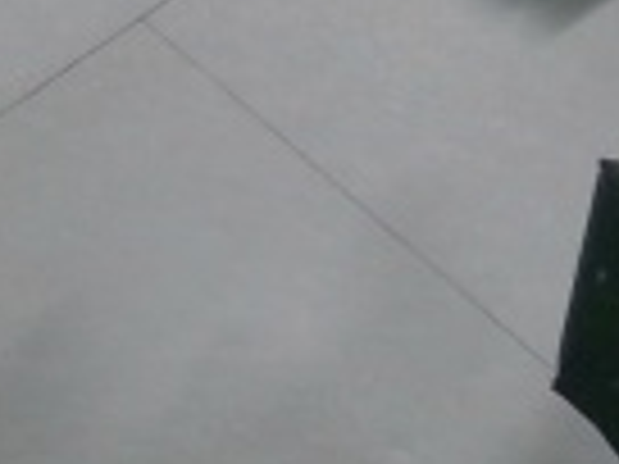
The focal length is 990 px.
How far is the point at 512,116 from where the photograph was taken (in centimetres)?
15.3

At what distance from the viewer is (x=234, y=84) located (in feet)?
0.489

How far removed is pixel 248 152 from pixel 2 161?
35mm

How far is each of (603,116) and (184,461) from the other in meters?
0.081

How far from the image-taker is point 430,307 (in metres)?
0.134

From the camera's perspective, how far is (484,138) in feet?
0.492

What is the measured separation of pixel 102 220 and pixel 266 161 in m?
0.025

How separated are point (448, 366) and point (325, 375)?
0.016 m

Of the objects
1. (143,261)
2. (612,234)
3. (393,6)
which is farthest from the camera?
(393,6)

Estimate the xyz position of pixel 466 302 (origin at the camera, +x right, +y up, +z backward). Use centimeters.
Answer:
(2.0, -1.0, -13.5)

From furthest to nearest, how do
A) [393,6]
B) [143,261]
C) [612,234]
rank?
[393,6] → [143,261] → [612,234]

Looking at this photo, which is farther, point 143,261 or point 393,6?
point 393,6

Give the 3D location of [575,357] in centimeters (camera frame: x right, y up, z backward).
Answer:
(2.7, -1.3, -10.9)

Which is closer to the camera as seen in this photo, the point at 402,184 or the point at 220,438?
the point at 220,438

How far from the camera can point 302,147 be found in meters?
0.145

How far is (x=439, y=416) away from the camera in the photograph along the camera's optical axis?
0.126 meters

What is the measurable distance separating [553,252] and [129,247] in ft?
0.188

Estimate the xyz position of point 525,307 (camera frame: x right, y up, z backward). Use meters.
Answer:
(0.028, -0.010, -0.136)

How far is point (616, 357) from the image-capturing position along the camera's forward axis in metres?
0.102

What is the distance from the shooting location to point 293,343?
12.8 centimetres

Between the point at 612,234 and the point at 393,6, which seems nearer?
the point at 612,234

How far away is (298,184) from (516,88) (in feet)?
0.123

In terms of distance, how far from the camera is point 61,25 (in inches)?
5.93
